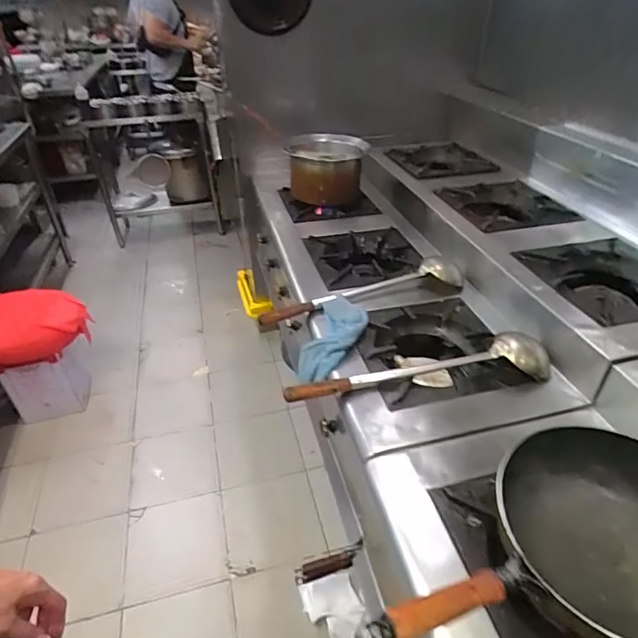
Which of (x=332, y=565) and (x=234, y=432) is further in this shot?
(x=234, y=432)

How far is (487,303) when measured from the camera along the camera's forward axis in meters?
1.139

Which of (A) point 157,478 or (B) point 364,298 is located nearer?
(B) point 364,298

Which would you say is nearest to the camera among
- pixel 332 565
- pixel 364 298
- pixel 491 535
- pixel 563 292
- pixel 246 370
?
pixel 491 535

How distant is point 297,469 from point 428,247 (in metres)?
0.877

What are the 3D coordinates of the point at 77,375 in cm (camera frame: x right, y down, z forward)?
(-97.3, 22.9, 185.8)

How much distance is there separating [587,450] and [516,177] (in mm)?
1028

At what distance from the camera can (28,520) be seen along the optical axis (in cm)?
151.3

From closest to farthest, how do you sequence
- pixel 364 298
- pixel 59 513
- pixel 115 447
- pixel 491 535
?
pixel 491 535 → pixel 364 298 → pixel 59 513 → pixel 115 447

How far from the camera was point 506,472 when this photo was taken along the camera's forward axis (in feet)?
1.940

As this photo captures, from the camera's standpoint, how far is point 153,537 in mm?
1455

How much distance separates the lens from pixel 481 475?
708 millimetres

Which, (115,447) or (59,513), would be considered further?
(115,447)

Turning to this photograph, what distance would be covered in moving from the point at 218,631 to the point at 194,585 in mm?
155

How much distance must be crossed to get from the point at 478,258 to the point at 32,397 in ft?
5.585

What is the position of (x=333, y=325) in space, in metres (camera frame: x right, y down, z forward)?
(0.032, 0.014, 1.012)

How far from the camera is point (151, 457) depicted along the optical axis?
5.626 feet

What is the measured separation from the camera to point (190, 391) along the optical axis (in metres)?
2.027

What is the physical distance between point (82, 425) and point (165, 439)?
1.112 feet

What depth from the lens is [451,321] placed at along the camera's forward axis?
102.8cm

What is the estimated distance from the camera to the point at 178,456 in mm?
1722

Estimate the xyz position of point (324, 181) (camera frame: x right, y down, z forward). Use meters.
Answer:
(0.018, -0.460, 1.539)

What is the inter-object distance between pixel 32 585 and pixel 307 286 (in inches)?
51.12
